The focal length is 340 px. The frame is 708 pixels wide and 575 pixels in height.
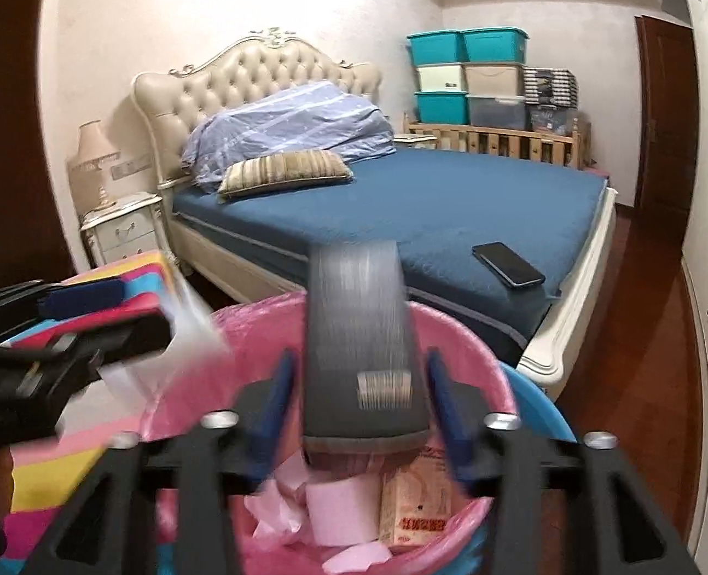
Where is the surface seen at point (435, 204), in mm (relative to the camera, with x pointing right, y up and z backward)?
(253, 257, -1003)

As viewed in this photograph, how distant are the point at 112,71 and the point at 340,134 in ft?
4.963

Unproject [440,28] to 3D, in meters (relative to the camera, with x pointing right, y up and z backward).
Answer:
(1.059, 3.188, -3.151)

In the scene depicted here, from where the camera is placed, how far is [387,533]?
0.717ft

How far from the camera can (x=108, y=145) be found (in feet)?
4.437

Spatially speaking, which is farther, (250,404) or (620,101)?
(620,101)

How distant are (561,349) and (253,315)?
0.534 meters

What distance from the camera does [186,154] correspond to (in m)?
1.503

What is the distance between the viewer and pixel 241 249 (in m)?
1.214

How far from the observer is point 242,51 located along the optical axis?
1767 millimetres

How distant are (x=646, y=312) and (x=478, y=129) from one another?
7.149ft

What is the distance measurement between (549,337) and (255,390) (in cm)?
60.2

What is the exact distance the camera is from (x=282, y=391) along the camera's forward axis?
0.320 feet

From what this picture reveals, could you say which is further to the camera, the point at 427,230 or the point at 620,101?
the point at 620,101

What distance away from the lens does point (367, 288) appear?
0.125m

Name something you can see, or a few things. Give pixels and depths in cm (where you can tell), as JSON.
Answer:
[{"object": "phone", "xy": [508, 263], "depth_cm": 61.2}, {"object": "blue bed", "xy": [412, 203], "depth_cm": 102.3}, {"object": "nightstand", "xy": [125, 227], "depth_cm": 141.8}, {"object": "small carton", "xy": [415, 507], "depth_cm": 23.7}, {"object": "white packet", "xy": [193, 329]}, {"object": "blurred black box", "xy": [360, 340], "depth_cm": 10.9}]

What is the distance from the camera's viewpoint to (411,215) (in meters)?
0.919

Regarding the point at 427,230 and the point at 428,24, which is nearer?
the point at 427,230
